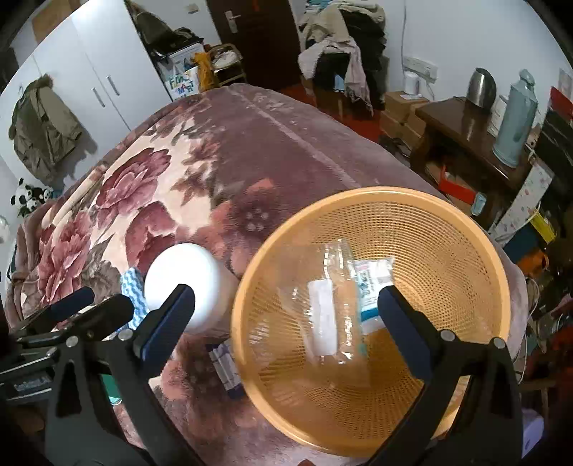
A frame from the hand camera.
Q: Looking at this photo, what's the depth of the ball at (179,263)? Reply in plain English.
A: The estimated depth of the ball at (179,263) from the camera is 8.7 inches.
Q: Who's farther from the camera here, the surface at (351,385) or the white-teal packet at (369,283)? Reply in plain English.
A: Comparing the surface at (351,385) with the white-teal packet at (369,283), the object at greater depth is the white-teal packet at (369,283).
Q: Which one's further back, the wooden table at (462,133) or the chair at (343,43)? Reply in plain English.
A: Comparing the wooden table at (462,133) with the chair at (343,43), the object at greater depth is the chair.
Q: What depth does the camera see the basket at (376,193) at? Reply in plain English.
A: The camera sees the basket at (376,193) at a depth of 9.6 inches.
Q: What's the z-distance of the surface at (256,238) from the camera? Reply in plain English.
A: In camera coordinates, the surface at (256,238) has a depth of 14.8 inches.
